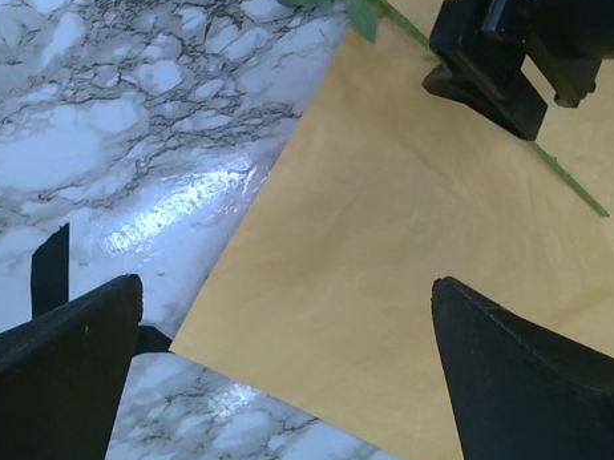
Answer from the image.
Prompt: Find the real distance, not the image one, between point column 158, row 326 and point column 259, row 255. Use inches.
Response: 3.6 inches

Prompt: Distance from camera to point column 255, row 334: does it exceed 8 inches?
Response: Yes

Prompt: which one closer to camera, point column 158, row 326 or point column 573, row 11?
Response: Point column 573, row 11

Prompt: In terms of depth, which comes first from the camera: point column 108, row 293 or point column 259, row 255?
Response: Point column 108, row 293

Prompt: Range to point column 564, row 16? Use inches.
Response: 8.3 inches

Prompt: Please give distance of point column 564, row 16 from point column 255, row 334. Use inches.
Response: 10.3 inches

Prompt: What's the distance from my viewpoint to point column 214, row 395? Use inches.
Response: 14.9 inches

